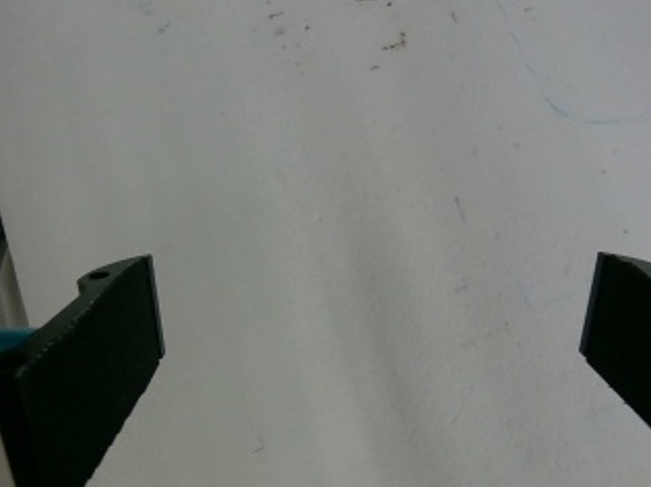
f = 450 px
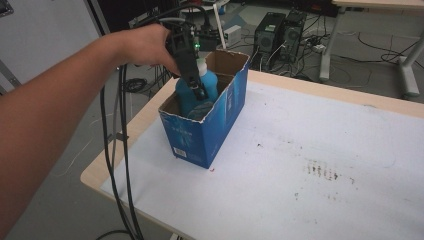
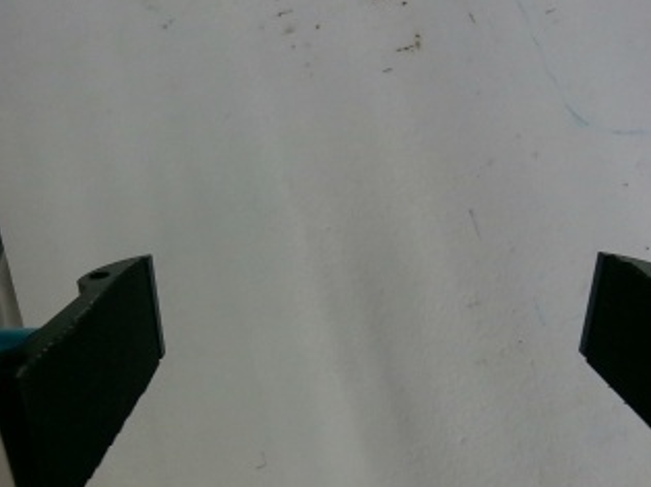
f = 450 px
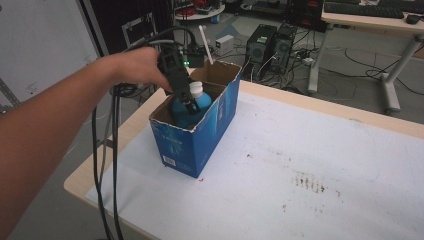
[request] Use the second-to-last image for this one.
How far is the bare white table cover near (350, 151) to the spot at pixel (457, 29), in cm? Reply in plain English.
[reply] Straight-line distance, the bare white table cover near (350, 151) to the spot at pixel (457, 29): 8.5 cm.
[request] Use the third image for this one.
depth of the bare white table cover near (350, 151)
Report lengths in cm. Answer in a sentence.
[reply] The bare white table cover near (350, 151) is at a depth of 23.1 cm.
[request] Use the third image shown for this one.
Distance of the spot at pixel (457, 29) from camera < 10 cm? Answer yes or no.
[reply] no
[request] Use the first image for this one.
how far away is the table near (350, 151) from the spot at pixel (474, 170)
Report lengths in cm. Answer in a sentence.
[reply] In the real scene, the spot at pixel (474, 170) and the table near (350, 151) are separated by 6.5 cm, point to point.
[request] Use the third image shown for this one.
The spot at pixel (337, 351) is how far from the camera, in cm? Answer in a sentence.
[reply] Along the camera's viewing axis, the spot at pixel (337, 351) is 22.1 cm out.
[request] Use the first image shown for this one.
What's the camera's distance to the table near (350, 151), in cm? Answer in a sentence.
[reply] As far as I can tell, the table near (350, 151) is 24.0 cm from the camera.
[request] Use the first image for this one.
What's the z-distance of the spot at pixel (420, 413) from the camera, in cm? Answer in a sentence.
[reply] In camera coordinates, the spot at pixel (420, 413) has a depth of 22.1 cm.
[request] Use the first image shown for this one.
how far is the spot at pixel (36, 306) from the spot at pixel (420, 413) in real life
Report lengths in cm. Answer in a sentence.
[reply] The actual distance between the spot at pixel (420, 413) and the spot at pixel (36, 306) is close to 21.1 cm.
